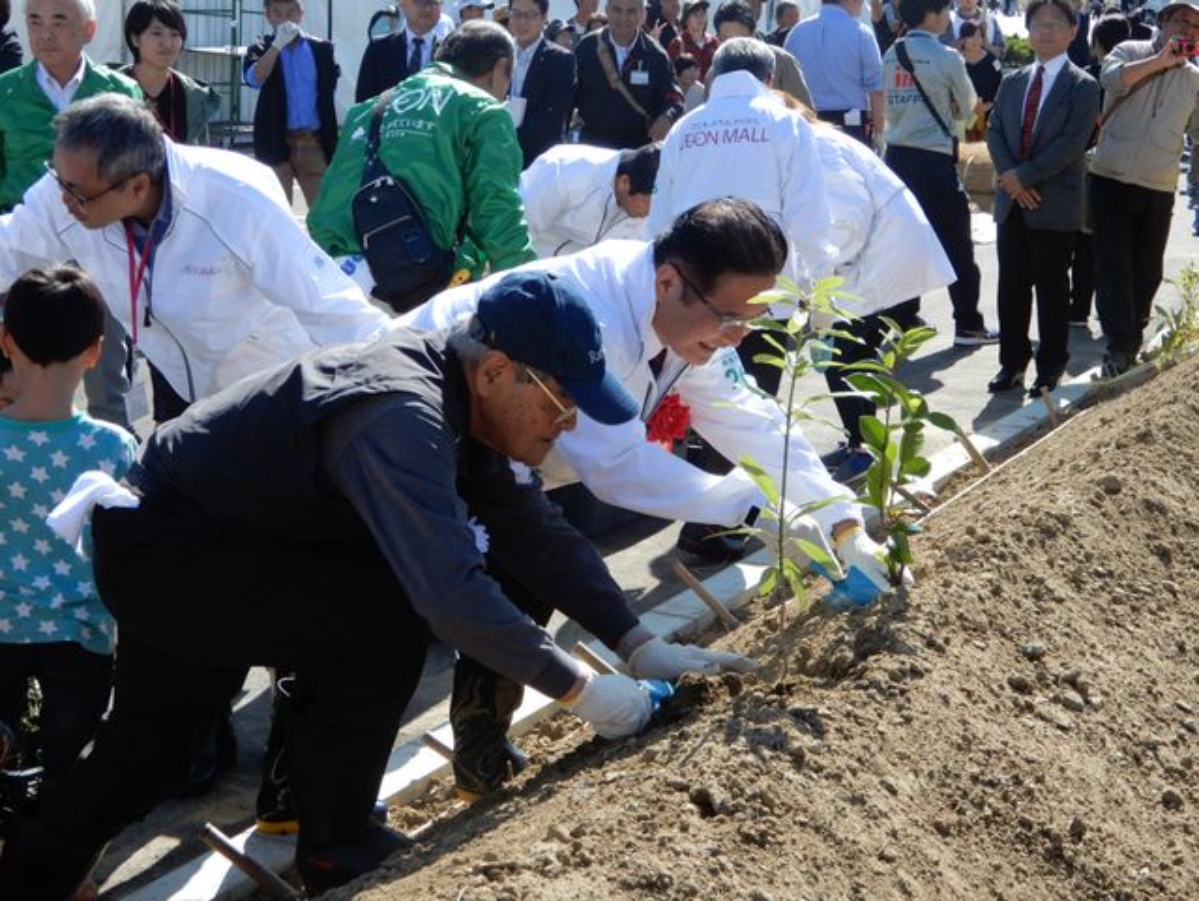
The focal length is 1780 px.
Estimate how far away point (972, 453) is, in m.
7.289
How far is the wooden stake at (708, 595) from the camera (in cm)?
551.6
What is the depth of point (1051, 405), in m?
8.406
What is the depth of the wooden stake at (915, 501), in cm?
644.1
